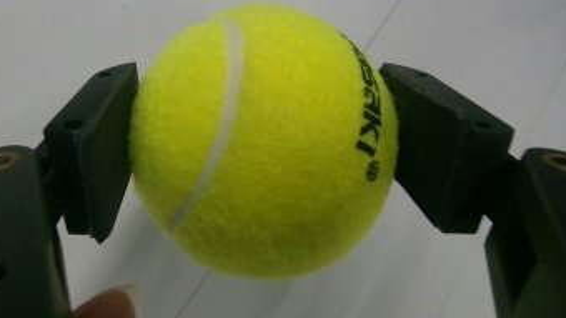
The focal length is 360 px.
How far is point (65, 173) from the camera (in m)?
0.072
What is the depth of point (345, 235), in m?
0.065
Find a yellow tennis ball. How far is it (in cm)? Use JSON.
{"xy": [262, 142], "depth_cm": 5.8}
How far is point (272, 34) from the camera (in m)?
0.064
